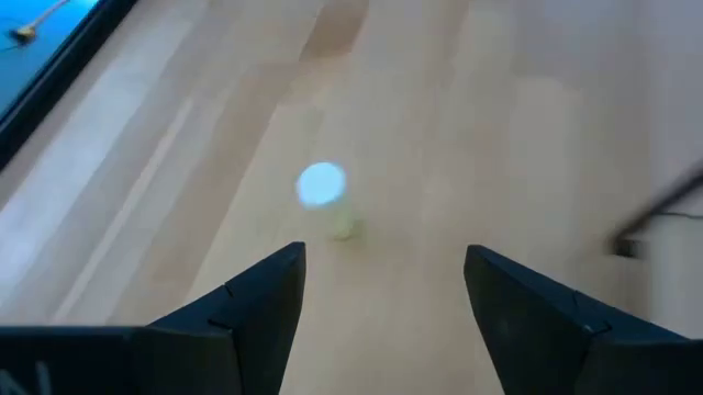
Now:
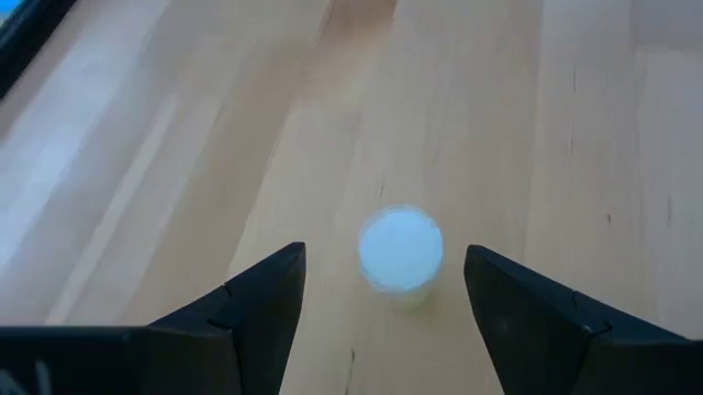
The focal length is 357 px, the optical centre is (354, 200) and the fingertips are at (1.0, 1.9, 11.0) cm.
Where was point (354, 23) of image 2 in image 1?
[325, 47]
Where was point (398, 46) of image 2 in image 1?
[355, 66]
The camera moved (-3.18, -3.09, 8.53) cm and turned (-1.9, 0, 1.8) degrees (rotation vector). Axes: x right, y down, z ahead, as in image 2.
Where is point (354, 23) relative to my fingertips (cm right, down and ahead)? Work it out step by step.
In image 1: (325, 47)
Lens distortion: small
Without the rotation = (325, 47) rotated by (1.9, 0, -1.8) degrees = (320, 34)
Parallax in x = 320 - 354 = -34 px
Pixels from centre = 320 - 354 = -34 px
Depth = (focal length × move right - pixels from centre × move ahead) / parallax = (357 × (-3.18) - (-34) × 8.53) / (-34) = (-1135.26 - (-290.02)) / (-34) = -845.24 / (-34) = 24.9 cm
Right of the camera = (x - centre x) × depth / focal length = (354 - 354) × 24.9 / 357 = 0.0 cm
Down from the camera = (y - centre y) × depth / focal length = (23 - 200) × 24.9 / 357 = -12.3 cm
From the fingertips = (right, down, depth) - fingertips = (0.0, -12.3, 24.9) - (1.0, 1.9, 11.0) = (-1.0, -14.2, 13.9) cm
Between the fingers? no
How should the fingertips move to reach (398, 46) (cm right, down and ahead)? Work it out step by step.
In image 1: (355, 66)
Lens distortion: small
Without the rotation = (355, 66) rotated by (1.9, 0, -1.8) degrees = (351, 52)
Parallax in x = 351 - 398 = -47 px
Pixels from centre = 351 - 354 = -3 px
Depth = (focal length × move right - pixels from centre × move ahead) / parallax = (357 × (-3.18) - (-3) × 8.53) / (-47) = (-1135.26 - (-25.59)) / (-47) = -1109.67 / (-47) = 23.6 cm
Right of the camera = (x - centre x) × depth / focal length = (398 - 354) × 23.6 / 357 = 2.9 cm
Down from the camera = (y - centre y) × depth / focal length = (46 - 200) × 23.6 / 357 = -10.2 cm
From the fingertips = (right, down, depth) - fingertips = (2.9, -10.2, 23.6) - (1.0, 1.9, 11.0) = (1.9, -12.1, 12.6) cm
Between the fingers? no
